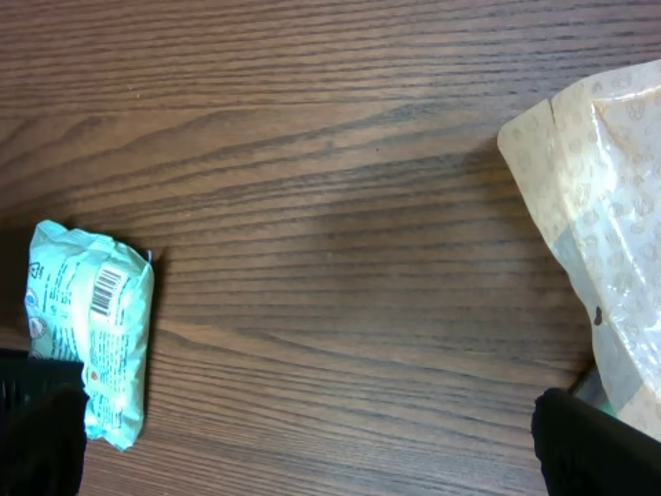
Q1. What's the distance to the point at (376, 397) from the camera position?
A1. The z-distance from the camera to the point at (376, 397) is 237 millimetres.

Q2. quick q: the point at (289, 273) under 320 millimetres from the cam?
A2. Yes.

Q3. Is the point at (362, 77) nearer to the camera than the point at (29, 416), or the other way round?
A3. Of the point at (29, 416) and the point at (362, 77), the shallower in depth is the point at (29, 416).

